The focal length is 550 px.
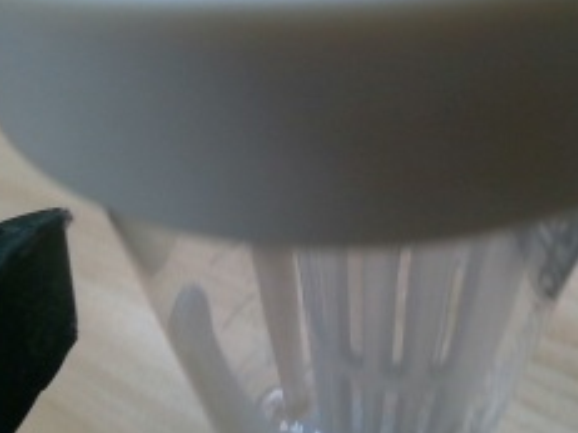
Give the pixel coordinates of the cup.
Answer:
(351, 143)

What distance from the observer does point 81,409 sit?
0.713 ft

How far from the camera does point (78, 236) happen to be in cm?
28.3

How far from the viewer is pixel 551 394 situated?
7.81 inches

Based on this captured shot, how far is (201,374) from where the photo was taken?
0.207 meters

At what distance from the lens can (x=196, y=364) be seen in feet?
0.687

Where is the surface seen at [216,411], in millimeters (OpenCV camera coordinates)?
(-26, 71, 202)

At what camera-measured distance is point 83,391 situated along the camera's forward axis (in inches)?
8.74

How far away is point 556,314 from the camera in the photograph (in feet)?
0.711

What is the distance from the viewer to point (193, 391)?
0.699 feet
